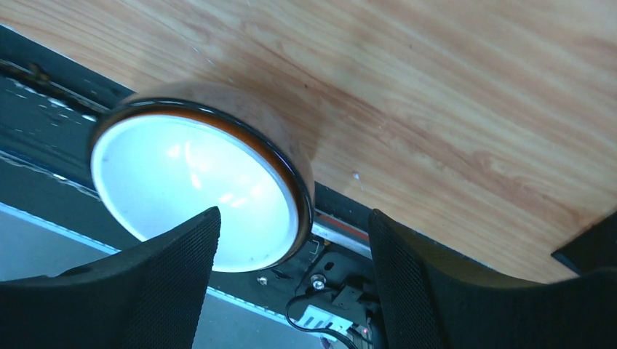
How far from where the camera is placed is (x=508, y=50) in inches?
7.27

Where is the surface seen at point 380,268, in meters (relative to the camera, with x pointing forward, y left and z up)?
(0.121, -0.029, -0.037)

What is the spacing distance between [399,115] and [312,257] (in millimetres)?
142

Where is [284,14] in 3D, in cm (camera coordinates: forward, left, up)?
(18.5, 1.3, 9.3)

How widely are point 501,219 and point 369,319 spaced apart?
145mm

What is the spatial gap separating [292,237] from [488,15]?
16.8 centimetres

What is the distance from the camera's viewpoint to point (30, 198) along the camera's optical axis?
0.261 metres

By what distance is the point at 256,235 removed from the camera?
19.1 cm

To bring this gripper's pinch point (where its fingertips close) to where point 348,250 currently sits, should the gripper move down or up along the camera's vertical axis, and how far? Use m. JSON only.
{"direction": "down", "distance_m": 0.047}

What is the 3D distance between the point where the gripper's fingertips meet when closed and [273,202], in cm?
2.6

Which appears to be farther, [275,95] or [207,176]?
[275,95]

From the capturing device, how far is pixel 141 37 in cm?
19.7

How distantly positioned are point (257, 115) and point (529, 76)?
16.9 centimetres

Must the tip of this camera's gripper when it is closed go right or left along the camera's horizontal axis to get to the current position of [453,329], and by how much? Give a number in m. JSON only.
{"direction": "right", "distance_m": 0.036}

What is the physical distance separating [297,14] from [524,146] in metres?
0.174

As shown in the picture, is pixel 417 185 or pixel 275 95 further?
pixel 417 185

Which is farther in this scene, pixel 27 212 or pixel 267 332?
pixel 267 332

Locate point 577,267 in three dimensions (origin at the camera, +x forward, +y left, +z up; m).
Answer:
(0.235, -0.206, -0.072)

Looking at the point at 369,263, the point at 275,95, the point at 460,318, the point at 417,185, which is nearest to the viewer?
the point at 460,318

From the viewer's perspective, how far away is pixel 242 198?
18.7 cm

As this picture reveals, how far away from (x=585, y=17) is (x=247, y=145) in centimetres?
20.0

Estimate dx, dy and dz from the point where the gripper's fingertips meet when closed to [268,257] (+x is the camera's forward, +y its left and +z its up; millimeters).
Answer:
(41, 17, -32)

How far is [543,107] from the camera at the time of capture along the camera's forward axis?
0.199 meters

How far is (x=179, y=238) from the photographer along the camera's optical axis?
0.102 metres

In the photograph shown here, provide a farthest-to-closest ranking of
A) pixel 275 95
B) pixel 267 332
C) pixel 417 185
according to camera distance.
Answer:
pixel 267 332 > pixel 417 185 > pixel 275 95

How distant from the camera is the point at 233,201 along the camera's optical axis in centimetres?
19.0

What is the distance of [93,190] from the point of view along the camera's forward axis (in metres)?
0.253
